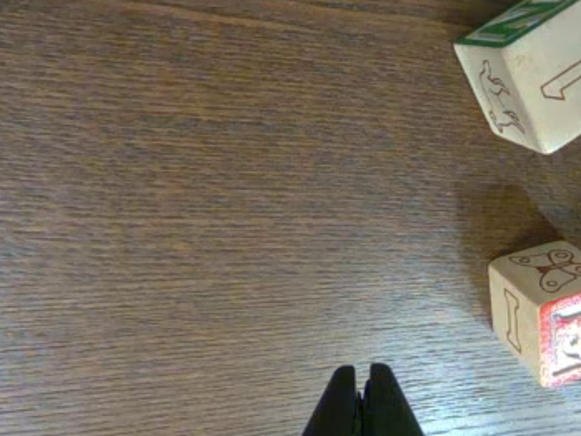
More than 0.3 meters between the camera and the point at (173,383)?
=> No.
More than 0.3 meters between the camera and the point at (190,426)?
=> No.
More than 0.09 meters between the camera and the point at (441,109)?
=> Yes.
